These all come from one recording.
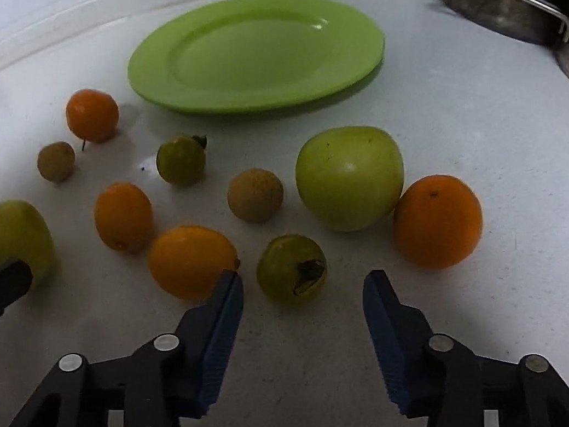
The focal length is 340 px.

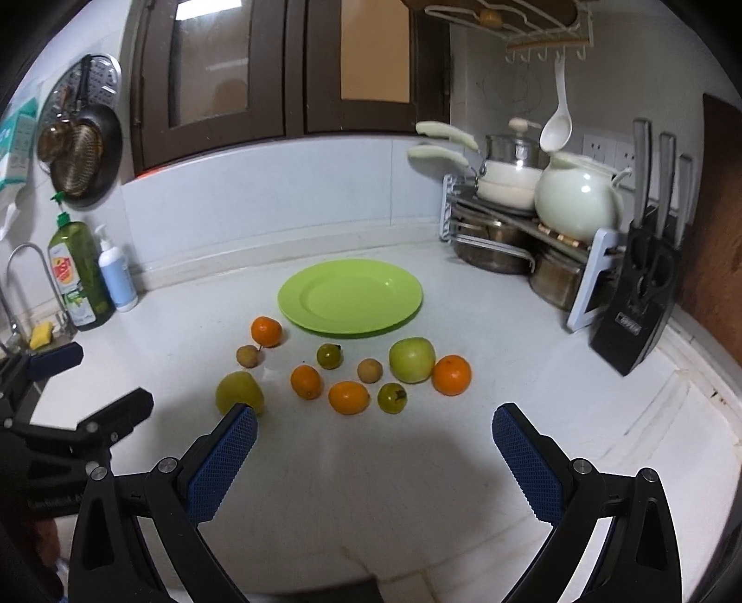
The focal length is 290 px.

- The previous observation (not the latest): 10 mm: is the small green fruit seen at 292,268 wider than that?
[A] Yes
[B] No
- A
